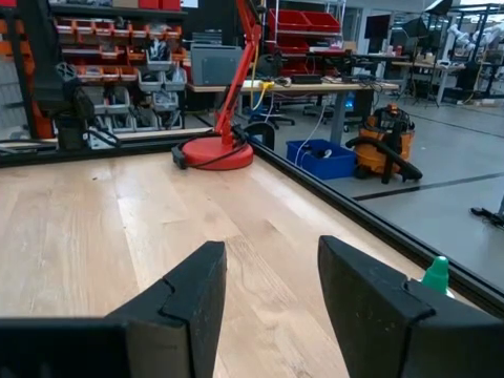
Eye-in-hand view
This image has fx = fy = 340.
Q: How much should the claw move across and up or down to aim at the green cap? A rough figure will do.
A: Right by 10 cm / down by 6 cm.
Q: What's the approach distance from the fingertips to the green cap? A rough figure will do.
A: 7 cm.
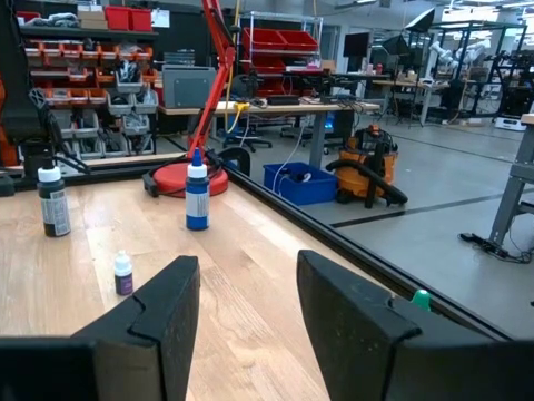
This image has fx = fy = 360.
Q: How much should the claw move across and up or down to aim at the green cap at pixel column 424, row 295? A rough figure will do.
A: Right by 11 cm / down by 6 cm.
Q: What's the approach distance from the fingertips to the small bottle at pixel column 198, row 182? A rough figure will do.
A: 39 cm.
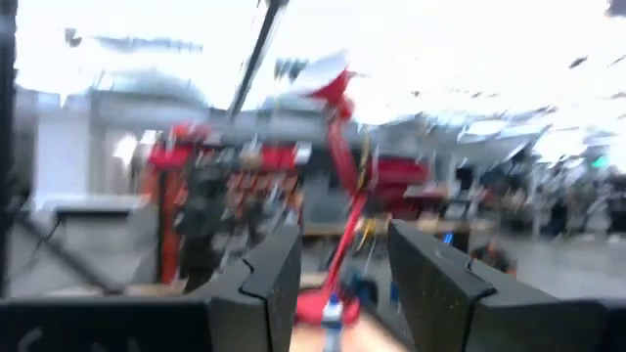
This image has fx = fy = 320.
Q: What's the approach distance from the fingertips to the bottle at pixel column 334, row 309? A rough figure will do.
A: 31 cm.
